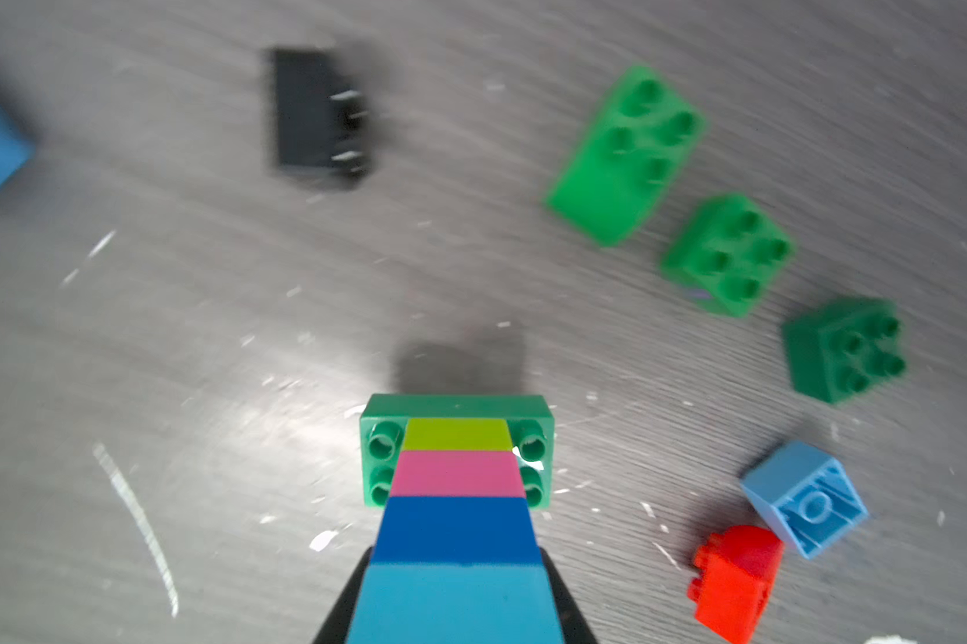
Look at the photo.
Query: Would cropping away the right half of this picture keep the blue brick located at <803, 493> in view?
Result: no
Query: Would lifting the blue brick located at <803, 493> straight up in the picture leave it on the left side of the image?
Result: no
Query: In the camera image, with column numbers increasing rightward, does the wider green base brick located at <841, 341> have a smaller or larger column number than the gripper?
Result: larger
Query: Suppose the wider green base brick located at <841, 341> gets bumped rightward in the photo. Does that move it toward the centre?
Result: no
